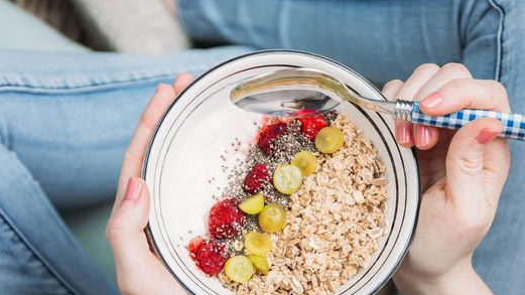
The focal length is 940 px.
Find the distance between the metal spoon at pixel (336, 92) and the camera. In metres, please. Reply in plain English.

In this image, the depth of the metal spoon at pixel (336, 92) is roughly 0.517 metres.

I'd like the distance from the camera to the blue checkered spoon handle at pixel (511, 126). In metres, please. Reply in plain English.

The distance from the camera to the blue checkered spoon handle at pixel (511, 126) is 0.479 metres.

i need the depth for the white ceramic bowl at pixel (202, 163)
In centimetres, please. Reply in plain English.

The estimated depth of the white ceramic bowl at pixel (202, 163) from the camera is 54.8 centimetres.

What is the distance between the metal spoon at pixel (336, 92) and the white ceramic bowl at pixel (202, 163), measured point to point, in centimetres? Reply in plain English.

The Euclidean distance from the metal spoon at pixel (336, 92) to the white ceramic bowl at pixel (202, 163) measures 8.9 centimetres.

